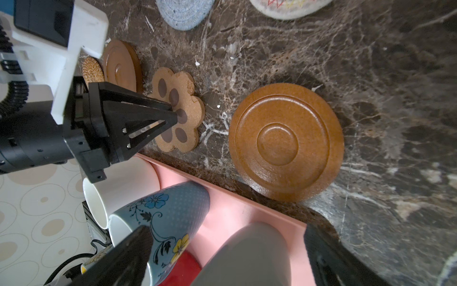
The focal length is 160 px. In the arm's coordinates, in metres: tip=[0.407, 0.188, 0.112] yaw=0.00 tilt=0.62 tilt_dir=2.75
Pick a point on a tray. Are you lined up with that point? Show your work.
Tray: at (234, 211)
Where the gripper would land if lowered vertically: (273, 175)
Offset right in the picture ~ -0.051 m
Offset up in the picture ~ -0.064 m
Picture right, in the arm's axes = (cos(yaw), sin(yaw)) = (cos(0.00), sin(0.00)) = (1.000, 0.000)
Picture up, in the arm's axes = (-sin(yaw), cos(yaw)) = (0.000, 1.000)
Move = offset right * picture right + offset up * picture up = -0.051 * (1.000, 0.000) + (-0.064) * (0.000, 1.000) = (-0.051, -0.064) m
Target = tip + move = (0.407, 0.188) + (-0.051, -0.064) = (0.356, 0.124) m
Distance to move = sqrt((-0.051)**2 + (-0.064)**2) = 0.082 m
Lined up (within 0.02 m)? 0.082 >= 0.02, so no
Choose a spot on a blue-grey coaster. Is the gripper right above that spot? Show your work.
Blue-grey coaster: at (183, 14)
Where the gripper would land if lowered vertically: (273, 175)
Offset right in the picture ~ -0.115 m
Offset up in the picture ~ 0.162 m
Picture right, in the arm's axes = (cos(yaw), sin(yaw)) = (cos(0.00), sin(0.00)) = (1.000, 0.000)
Picture up, in the arm's axes = (-sin(yaw), cos(yaw)) = (0.000, 1.000)
Move = offset right * picture right + offset up * picture up = -0.115 * (1.000, 0.000) + 0.162 * (0.000, 1.000) = (-0.115, 0.162) m
Target = tip + move = (0.407, 0.188) + (-0.115, 0.162) = (0.292, 0.350) m
Distance to move = sqrt((-0.115)**2 + 0.162**2) = 0.199 m
Lined up (within 0.02 m)? 0.199 >= 0.02, so no
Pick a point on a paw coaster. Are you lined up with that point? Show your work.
Paw coaster: at (173, 87)
Where the gripper would land if lowered vertically: (273, 175)
Offset right in the picture ~ -0.142 m
Offset up in the picture ~ 0.086 m
Picture right, in the arm's axes = (cos(yaw), sin(yaw)) = (cos(0.00), sin(0.00)) = (1.000, 0.000)
Picture up, in the arm's axes = (-sin(yaw), cos(yaw)) = (0.000, 1.000)
Move = offset right * picture right + offset up * picture up = -0.142 * (1.000, 0.000) + 0.086 * (0.000, 1.000) = (-0.142, 0.086) m
Target = tip + move = (0.407, 0.188) + (-0.142, 0.086) = (0.265, 0.274) m
Distance to move = sqrt((-0.142)**2 + 0.086**2) = 0.166 m
Lined up (within 0.02 m)? 0.166 >= 0.02, so no
